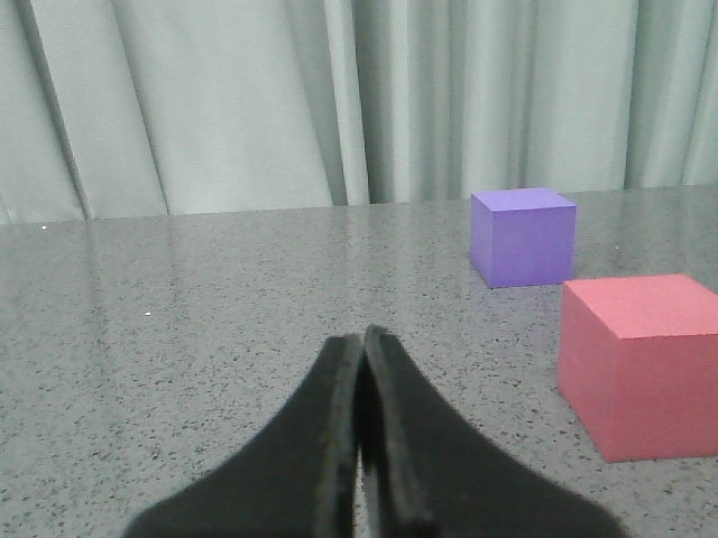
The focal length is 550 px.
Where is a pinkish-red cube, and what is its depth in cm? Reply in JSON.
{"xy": [640, 335], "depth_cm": 21.5}
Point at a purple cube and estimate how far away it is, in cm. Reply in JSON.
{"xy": [522, 226], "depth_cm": 39.3}
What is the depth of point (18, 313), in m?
0.416
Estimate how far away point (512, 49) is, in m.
0.623
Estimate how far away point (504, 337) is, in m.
0.337
